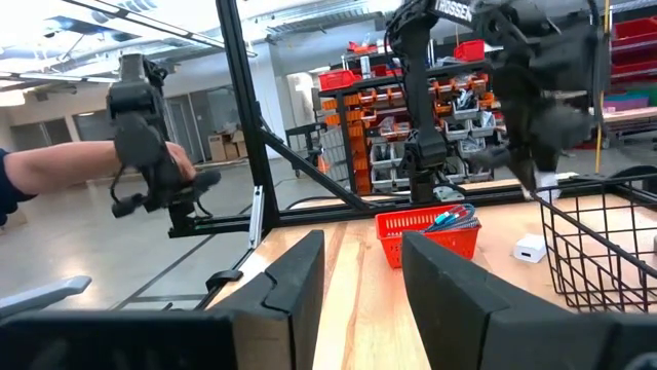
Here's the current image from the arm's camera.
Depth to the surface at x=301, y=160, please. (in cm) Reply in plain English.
In camera coordinates, the surface at x=301, y=160 has a depth of 74.4 cm.

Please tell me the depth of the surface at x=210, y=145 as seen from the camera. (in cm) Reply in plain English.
From the viewpoint of this photo, the surface at x=210, y=145 is 480.0 cm away.

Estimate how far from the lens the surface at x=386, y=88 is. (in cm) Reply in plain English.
The surface at x=386, y=88 lies at roughly 249.1 cm from the camera.

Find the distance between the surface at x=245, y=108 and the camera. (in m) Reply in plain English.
The surface at x=245, y=108 lies at roughly 0.699 m from the camera.

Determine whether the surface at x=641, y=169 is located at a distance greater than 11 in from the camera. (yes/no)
Yes.

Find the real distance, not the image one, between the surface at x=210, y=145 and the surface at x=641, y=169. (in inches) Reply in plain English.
Measured point to point, the surface at x=210, y=145 and the surface at x=641, y=169 are 188.9 in apart.

